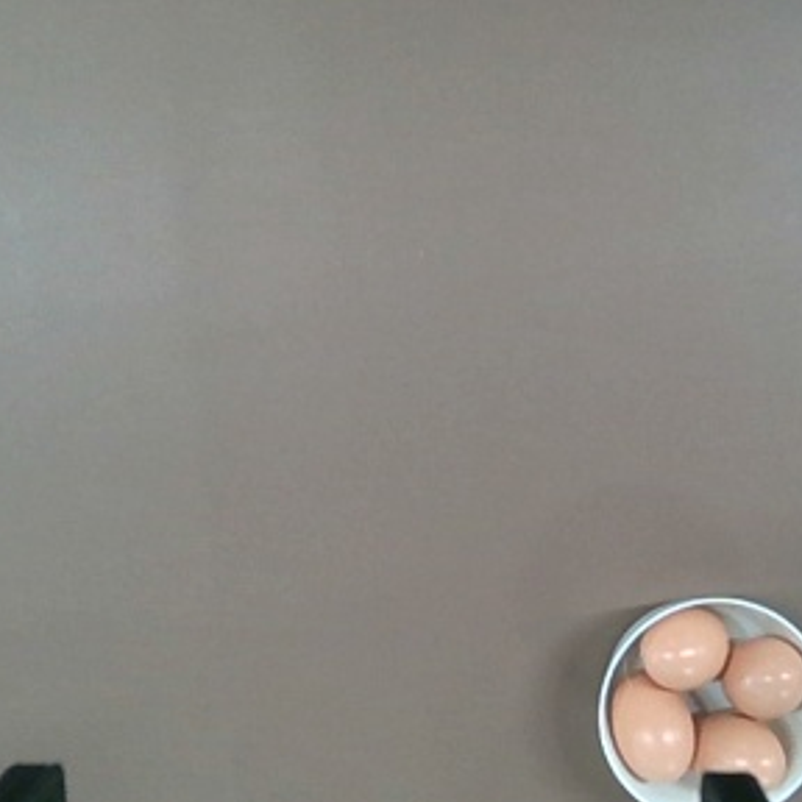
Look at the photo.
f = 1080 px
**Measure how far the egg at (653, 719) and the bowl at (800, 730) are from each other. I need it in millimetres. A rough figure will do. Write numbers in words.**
seventy-nine millimetres

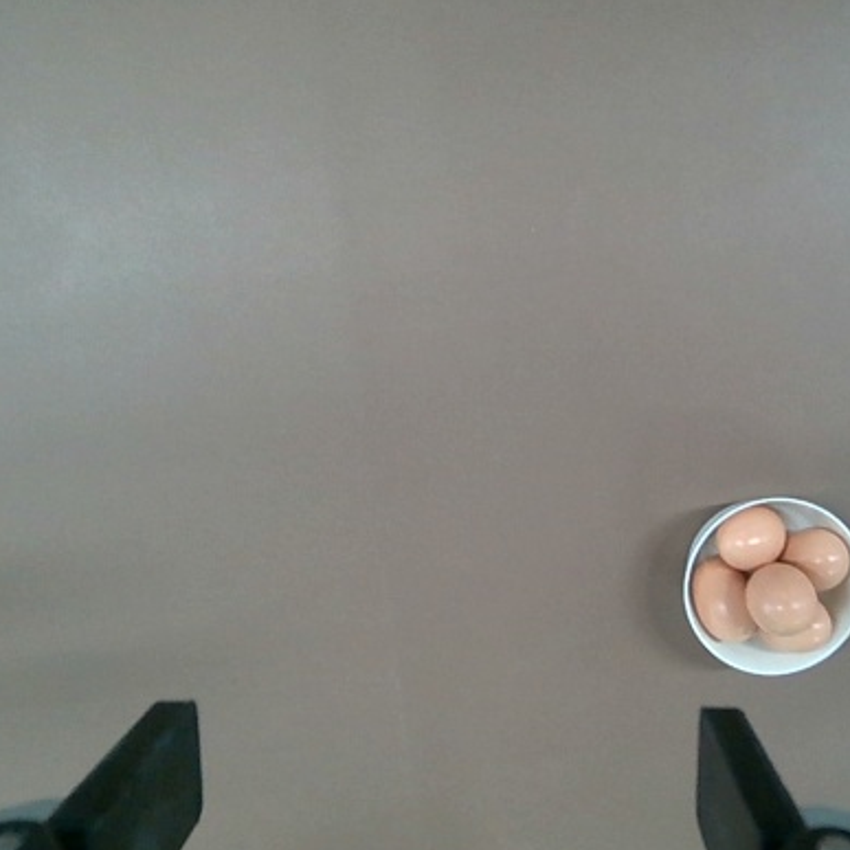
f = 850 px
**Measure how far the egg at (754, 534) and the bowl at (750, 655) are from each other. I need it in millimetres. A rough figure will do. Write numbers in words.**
eighty-two millimetres

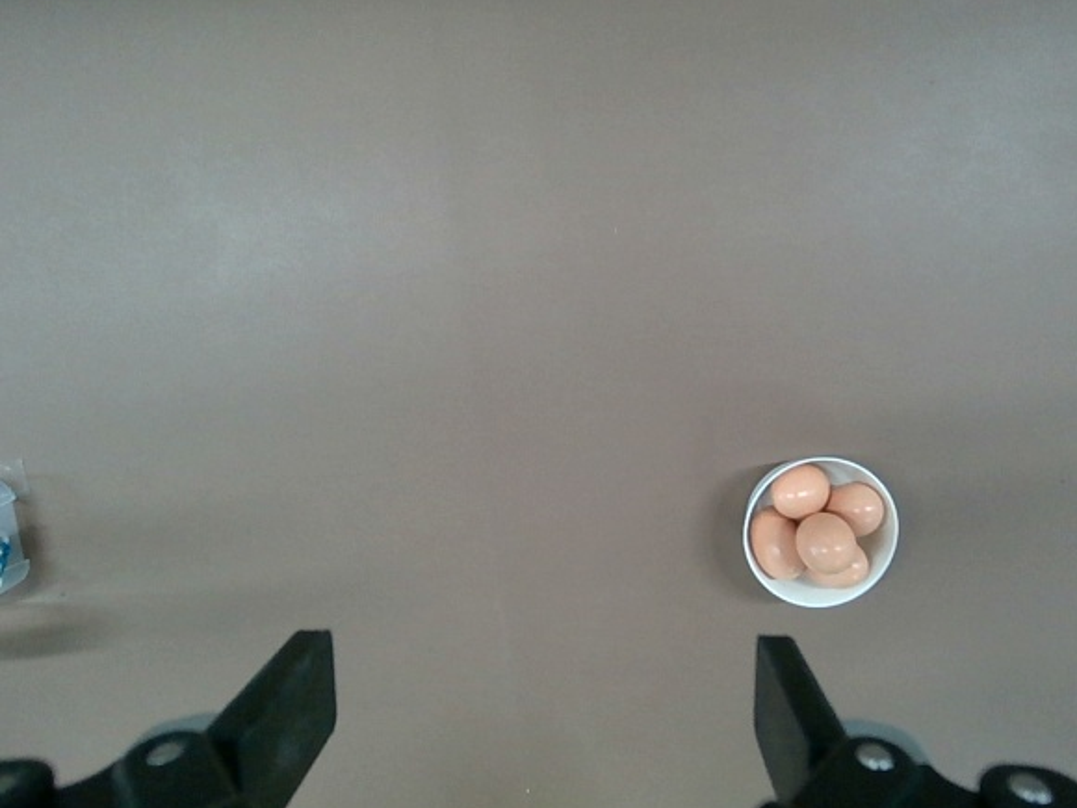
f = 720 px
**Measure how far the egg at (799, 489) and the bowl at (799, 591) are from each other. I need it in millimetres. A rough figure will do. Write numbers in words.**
eighty-two millimetres

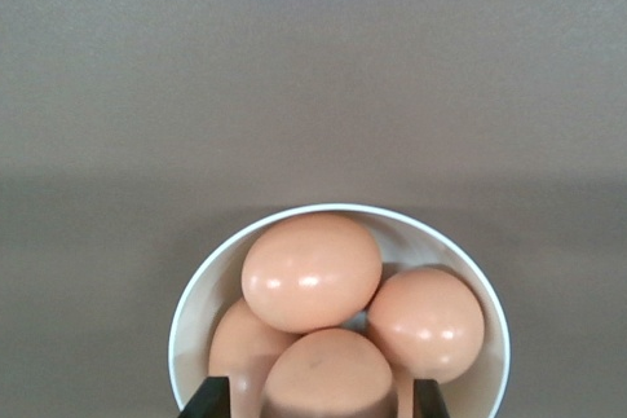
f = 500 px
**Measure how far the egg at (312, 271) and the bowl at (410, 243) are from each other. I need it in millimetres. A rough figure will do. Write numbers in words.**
forty-five millimetres

